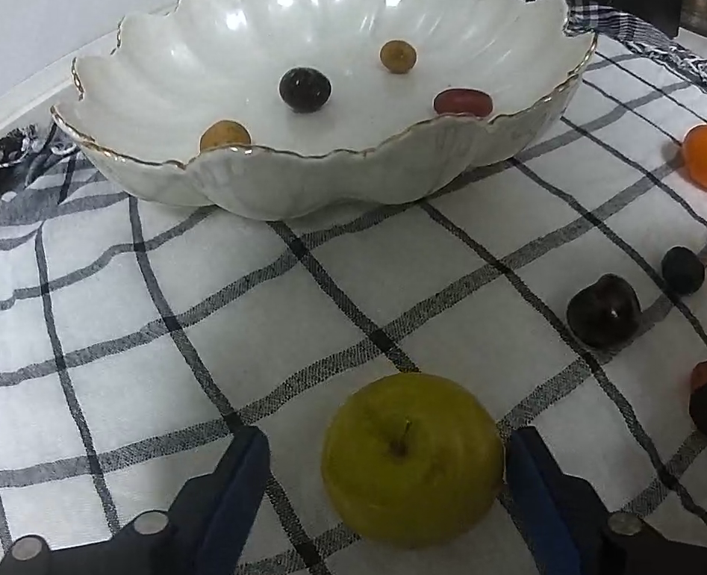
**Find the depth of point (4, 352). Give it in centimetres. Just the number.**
17.9

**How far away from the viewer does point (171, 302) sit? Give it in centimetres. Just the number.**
18.5

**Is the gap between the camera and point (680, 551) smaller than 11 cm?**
Yep

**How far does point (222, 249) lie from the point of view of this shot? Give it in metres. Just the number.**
0.201

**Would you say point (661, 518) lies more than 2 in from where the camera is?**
Yep

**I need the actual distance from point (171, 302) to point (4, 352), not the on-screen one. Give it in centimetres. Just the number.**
10.1

